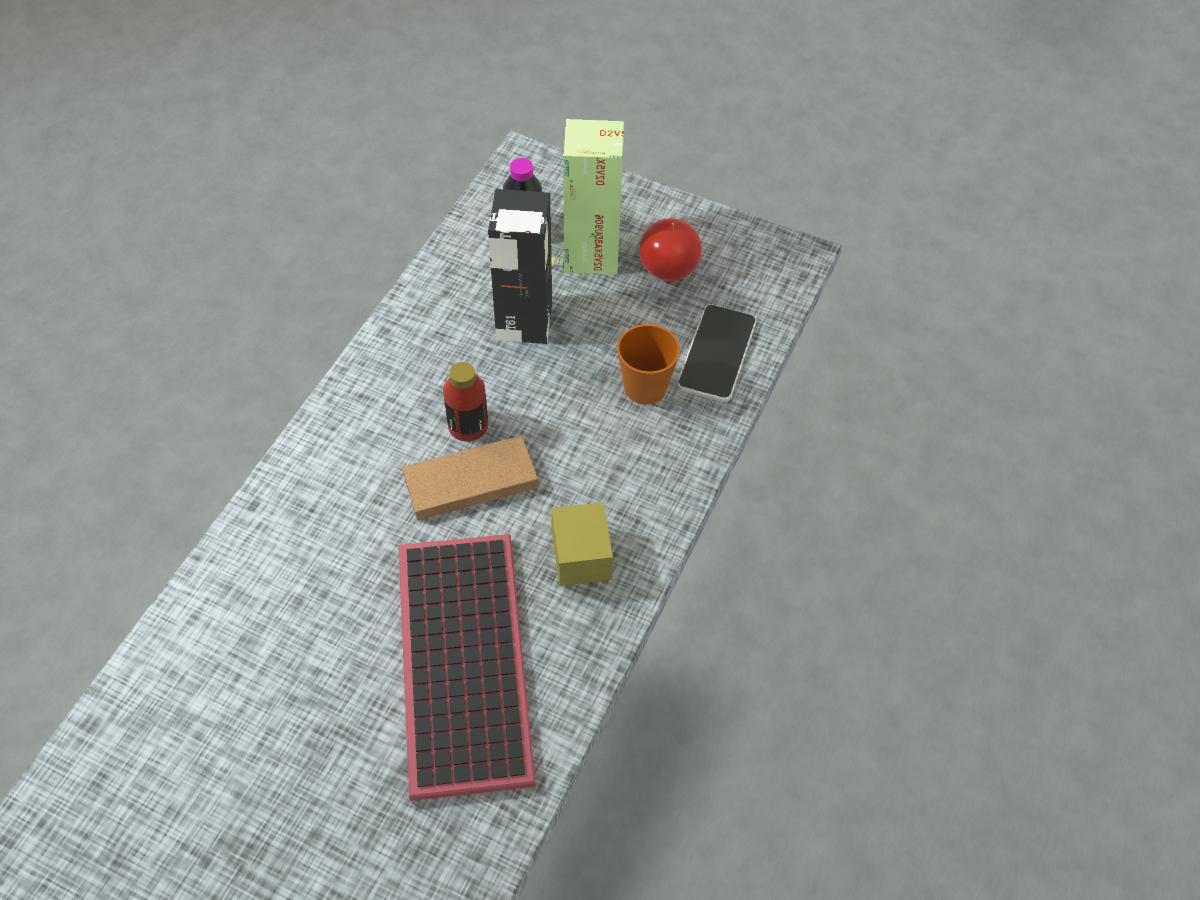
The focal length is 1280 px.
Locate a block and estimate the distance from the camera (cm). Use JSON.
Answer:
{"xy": [581, 544], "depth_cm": 144.3}

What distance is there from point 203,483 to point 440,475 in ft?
3.674

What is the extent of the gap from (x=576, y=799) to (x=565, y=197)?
104.5cm

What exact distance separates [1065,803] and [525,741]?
3.996ft

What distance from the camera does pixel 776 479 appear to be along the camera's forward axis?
2.519 m

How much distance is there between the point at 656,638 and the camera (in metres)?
2.320

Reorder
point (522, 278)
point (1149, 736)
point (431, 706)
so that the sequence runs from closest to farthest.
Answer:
point (431, 706) < point (522, 278) < point (1149, 736)

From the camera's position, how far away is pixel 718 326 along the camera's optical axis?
5.526ft

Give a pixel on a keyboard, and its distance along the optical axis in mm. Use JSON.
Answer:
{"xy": [463, 669], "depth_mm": 1397}

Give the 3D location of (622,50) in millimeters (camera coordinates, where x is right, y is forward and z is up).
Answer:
(57, 3240, 1008)

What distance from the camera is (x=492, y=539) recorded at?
1489 millimetres

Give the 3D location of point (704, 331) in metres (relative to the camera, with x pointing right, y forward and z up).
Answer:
(0.137, 1.679, 0.155)

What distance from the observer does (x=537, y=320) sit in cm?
163.4

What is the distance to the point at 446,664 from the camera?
4.592 feet

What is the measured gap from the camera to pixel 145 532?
2424 mm

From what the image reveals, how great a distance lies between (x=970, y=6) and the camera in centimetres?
336.7

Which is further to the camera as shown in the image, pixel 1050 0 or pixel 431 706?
pixel 1050 0

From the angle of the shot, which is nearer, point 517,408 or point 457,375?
point 457,375

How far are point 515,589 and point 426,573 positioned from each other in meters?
0.103
